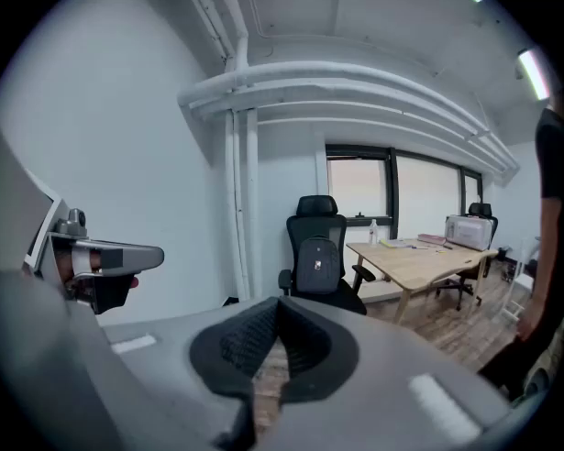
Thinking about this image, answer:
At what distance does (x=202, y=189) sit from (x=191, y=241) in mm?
488

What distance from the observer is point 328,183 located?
1.538 meters

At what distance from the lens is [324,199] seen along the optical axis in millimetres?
1180

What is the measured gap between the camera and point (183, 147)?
0.872 m

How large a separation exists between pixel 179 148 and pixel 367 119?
1.763 meters

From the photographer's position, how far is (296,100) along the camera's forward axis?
897 mm

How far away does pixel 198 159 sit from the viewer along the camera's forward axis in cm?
106.8

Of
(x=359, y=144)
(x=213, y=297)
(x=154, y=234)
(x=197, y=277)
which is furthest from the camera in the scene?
(x=359, y=144)

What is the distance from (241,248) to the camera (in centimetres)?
115.1

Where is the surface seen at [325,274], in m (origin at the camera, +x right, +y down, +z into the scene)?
(0.334, 0.378, 1.012)

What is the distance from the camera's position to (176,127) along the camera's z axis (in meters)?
0.763

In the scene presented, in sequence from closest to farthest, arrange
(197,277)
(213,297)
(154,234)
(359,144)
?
1. (154,234)
2. (197,277)
3. (213,297)
4. (359,144)

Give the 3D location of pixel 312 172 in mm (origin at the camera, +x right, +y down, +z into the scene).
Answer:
(283, -493, 1236)

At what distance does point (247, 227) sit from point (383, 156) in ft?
5.868

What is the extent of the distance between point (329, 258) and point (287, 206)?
1.969 feet

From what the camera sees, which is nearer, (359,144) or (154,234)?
(154,234)

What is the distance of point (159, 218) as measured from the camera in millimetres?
701

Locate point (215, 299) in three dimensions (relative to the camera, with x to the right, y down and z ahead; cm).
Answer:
(-68.4, 76.8, 124.9)

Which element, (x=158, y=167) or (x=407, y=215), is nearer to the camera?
(x=158, y=167)

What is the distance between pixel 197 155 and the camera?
1048 mm

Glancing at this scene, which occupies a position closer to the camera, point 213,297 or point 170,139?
point 170,139

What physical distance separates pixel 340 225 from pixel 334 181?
62.7 centimetres

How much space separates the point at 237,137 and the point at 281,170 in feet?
1.582
